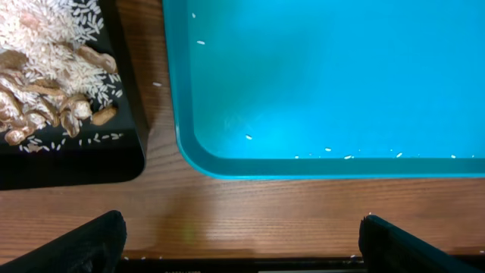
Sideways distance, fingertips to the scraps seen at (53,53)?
Left: 5.3 in.
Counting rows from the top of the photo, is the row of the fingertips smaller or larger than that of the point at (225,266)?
Smaller.
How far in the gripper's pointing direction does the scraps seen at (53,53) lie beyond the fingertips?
About 4.4 in.
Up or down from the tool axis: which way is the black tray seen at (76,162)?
Down.
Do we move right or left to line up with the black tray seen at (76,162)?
Left.
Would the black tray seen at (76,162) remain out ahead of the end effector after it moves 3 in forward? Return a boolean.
True
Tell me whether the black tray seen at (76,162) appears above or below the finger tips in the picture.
Above.
